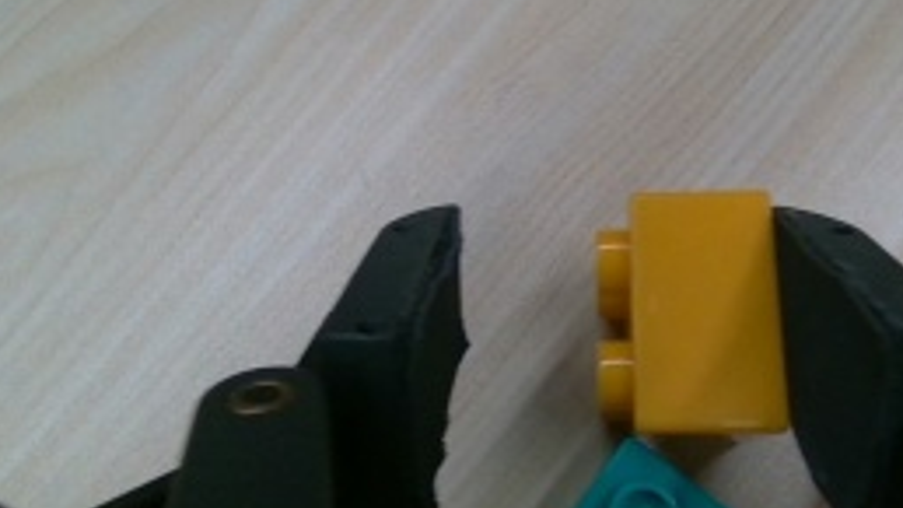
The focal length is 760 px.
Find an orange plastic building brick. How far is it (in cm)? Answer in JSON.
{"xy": [687, 268], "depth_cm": 9.5}
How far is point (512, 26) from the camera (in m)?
0.15
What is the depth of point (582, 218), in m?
0.14
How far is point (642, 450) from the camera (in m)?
0.10
